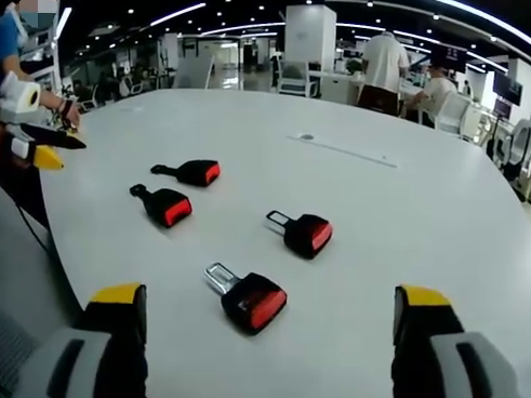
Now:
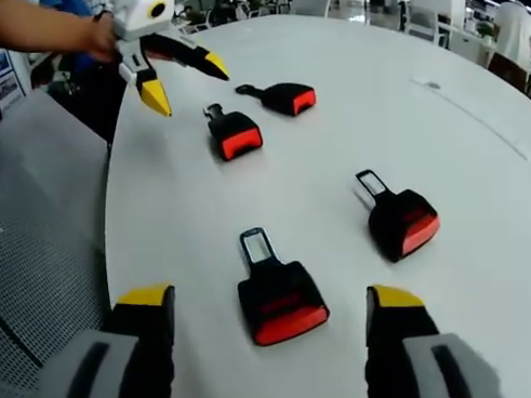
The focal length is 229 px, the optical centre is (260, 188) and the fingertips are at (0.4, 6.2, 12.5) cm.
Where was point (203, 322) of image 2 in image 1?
[202, 336]
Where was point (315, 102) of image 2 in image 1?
[219, 172]
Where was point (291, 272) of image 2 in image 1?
[251, 278]
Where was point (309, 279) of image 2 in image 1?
[265, 278]
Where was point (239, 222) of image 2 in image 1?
[196, 264]
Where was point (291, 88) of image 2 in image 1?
[200, 164]
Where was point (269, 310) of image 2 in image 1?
[247, 305]
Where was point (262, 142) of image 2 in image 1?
[191, 209]
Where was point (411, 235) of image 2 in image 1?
[315, 238]
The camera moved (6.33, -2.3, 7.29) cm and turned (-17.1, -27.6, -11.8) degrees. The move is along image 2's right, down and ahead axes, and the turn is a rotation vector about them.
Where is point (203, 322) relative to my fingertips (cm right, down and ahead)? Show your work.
Match in image 1: (202, 336)
Lens distortion: too large to triangulate
Depth by eye: about 14.4 cm
Right of the camera: about -4.2 cm
Down from the camera: about 9.9 cm
Offset = (right, down, depth) - fingertips = (-4.2, 9.9, 14.4) - (0.4, 6.2, 12.5) = (-4.6, 3.7, 1.9) cm
Would closing now pinch that exact spot? no
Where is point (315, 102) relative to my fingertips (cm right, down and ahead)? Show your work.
Match in image 1: (219, 172)
Lens distortion: too large to triangulate
Depth by eye: about 30.7 cm
Right of the camera: about 7.9 cm
Down from the camera: about -12.4 cm
Offset = (right, down, depth) - fingertips = (7.9, -12.4, 30.7) - (0.4, 6.2, 12.5) = (7.5, -18.6, 18.2) cm
Would closing now pinch that exact spot? no
